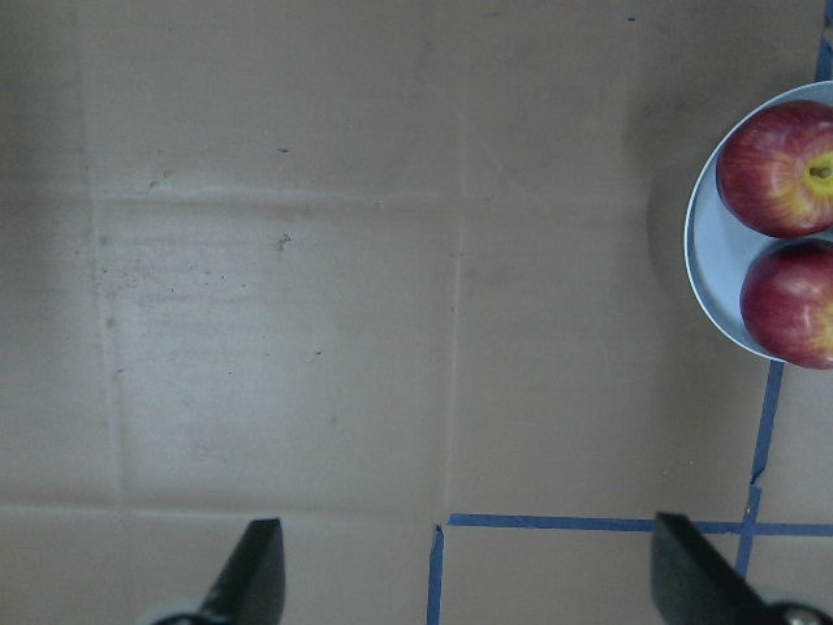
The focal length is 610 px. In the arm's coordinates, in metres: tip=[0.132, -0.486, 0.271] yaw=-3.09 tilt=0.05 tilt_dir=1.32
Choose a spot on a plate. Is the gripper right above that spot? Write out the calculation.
Plate: at (721, 248)
Spot straight below the gripper: (442, 334)
Gap right in the image: about 0.189 m
Gap up in the image: about 0.058 m
Image right, in the arm's axes = (cos(yaw), sin(yaw)) = (cos(-3.09), sin(-3.09)) = (-0.999, -0.052)
Image up, in the arm's axes = (-sin(yaw), cos(yaw)) = (0.052, -0.999)
Move = gap right * image right + gap up * image up = 0.189 * (-0.999, -0.052) + 0.058 * (0.052, -0.999) = (-0.186, -0.068) m
Target = tip + move = (0.132, -0.486) + (-0.186, -0.068) = (-0.054, -0.554) m
Length of the move = sqrt((-0.186)^2 + (-0.068)^2) = 0.198 m
Lined up (within 0.02 m)? 0.198 >= 0.02, so no
